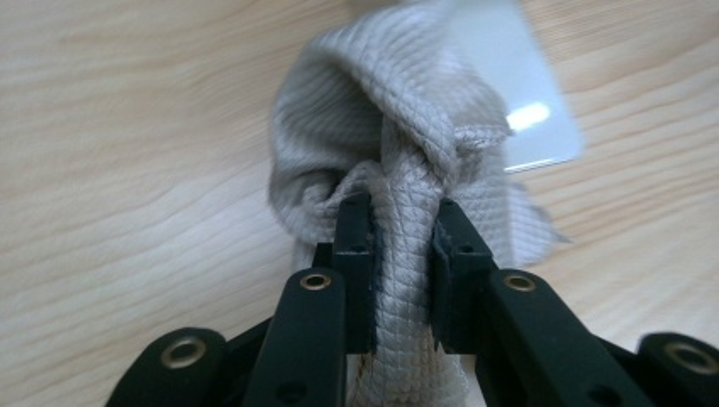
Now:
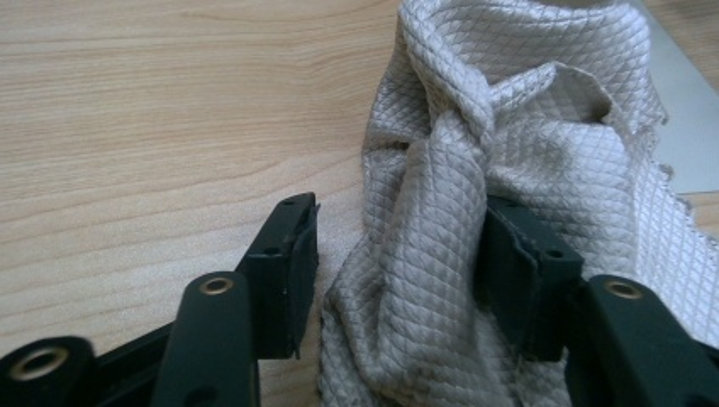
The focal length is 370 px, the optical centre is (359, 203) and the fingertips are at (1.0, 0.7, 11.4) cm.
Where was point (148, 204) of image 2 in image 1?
[64, 242]
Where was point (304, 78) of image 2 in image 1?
[187, 100]
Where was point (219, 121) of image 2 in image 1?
[114, 156]
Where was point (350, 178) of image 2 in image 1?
[234, 196]
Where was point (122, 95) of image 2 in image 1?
[19, 141]
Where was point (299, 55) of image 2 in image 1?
[181, 74]
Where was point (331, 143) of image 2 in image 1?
[216, 164]
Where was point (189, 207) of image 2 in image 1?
[99, 241]
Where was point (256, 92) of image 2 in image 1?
[145, 121]
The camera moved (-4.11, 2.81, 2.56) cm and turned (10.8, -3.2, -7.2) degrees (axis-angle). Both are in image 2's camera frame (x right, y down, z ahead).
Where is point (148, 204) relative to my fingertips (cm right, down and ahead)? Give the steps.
Match in image 1: (64, 242)
Lens distortion: small
With the camera's turn undone = (64, 242) rotated by (-10.8, 3.2, 7.2) degrees = (82, 275)
Disparity in y = 275 - 204 = 71 px
Pixels from centre = 275 - 203 = 72 px
Depth = (focal length * move down - pixels from centre * move ahead) / disparity = (370 * 2.81 - 72 * 2.56) / 71 = (1039.7 - 184.32) / 71 = 855.38 / 71 = 12.0 cm
Right of the camera = (x - centre x) * depth / focal length = (148 - 359) * 12.0 / 370 = -6.8 cm
Down from the camera = (y - centre y) * depth / focal length = (204 - 203) * 12.0 / 370 = 0.0 cm
Offset = (right, down, depth) - fingertips = (-6.8, 0.0, 12.0) - (1.0, 0.7, 11.4) = (-7.8, -0.7, 0.6) cm
Between the fingers? no
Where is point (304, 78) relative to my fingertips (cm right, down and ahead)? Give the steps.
Match in image 1: (187, 100)
Lens distortion: small
With the camera's turn undone = (187, 100) rotated by (-10.8, 3.2, 7.2) degrees = (226, 156)
Disparity in x = 226 - 304 = -78 px
Pixels from centre = 226 - 359 = -133 px
Depth = (focal length * move right - pixels from centre * move ahead) / disparity = (370 * (-4.11) - (-133) * 2.56) / (-78) = (-1520.7 - (-340.48)) / (-78) = -1180.22 / (-78) = 15.1 cm
Right of the camera = (x - centre x) * depth / focal length = (304 - 359) * 15.1 / 370 = -2.2 cm
Down from the camera = (y - centre y) * depth / focal length = (78 - 203) * 15.1 / 370 = -5.1 cm
Offset = (right, down, depth) - fingertips = (-2.2, -5.1, 15.1) - (1.0, 0.7, 11.4) = (-3.2, -5.8, 3.7) cm
Between the fingers? no
